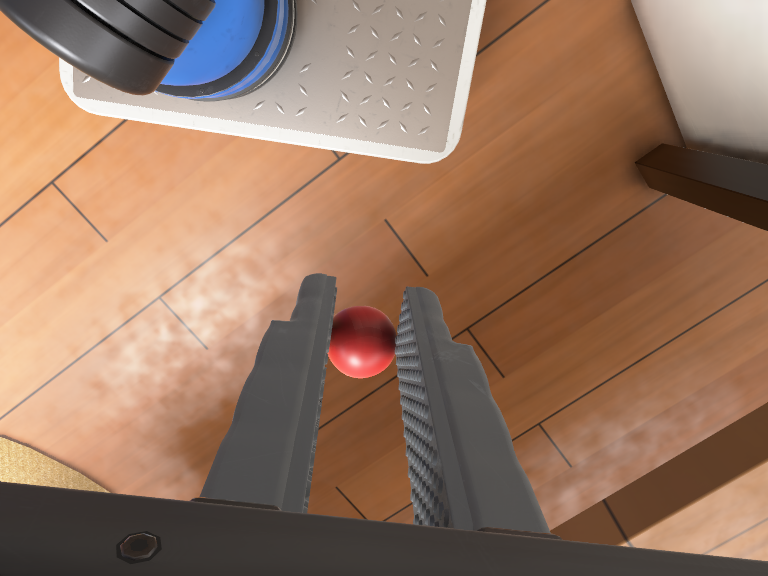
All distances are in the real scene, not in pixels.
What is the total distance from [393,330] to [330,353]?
0.077 ft

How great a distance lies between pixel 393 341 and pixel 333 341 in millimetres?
21

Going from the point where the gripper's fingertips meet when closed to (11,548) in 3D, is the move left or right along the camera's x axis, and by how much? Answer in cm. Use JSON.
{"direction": "left", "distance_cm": 3.4}

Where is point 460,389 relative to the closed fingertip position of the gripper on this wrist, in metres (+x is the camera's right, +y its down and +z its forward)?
(0.024, 0.015, -0.071)

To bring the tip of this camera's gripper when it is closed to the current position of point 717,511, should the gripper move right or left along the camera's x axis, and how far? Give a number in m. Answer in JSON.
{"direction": "right", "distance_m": 0.263}

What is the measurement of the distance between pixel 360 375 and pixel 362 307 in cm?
2.4

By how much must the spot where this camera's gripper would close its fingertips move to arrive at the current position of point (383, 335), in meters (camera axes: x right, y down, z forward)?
(0.006, 0.008, -0.004)

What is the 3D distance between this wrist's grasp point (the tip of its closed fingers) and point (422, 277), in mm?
966

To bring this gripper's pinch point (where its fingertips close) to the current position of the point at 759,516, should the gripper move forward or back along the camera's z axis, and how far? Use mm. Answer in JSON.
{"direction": "forward", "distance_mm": 255}

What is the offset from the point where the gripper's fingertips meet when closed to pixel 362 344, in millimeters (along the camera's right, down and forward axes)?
(-1, 10, -7)

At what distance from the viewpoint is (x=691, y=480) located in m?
0.473

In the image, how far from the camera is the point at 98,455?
1275 mm

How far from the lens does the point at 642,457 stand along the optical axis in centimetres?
132.6

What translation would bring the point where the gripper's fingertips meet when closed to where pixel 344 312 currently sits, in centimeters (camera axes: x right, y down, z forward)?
(-0.8, 0.0, 0.2)

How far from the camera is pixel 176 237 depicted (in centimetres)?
112.7

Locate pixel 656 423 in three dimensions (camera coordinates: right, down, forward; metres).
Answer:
(0.593, 0.295, 1.299)

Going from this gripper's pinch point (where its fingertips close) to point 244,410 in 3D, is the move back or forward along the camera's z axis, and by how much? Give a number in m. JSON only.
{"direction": "back", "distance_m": 0.092}

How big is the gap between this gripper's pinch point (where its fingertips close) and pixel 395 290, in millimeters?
970

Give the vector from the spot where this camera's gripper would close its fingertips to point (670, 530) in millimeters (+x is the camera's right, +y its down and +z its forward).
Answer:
(229, 180, 257)

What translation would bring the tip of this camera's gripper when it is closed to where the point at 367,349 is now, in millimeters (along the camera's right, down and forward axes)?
(0, 12, -6)
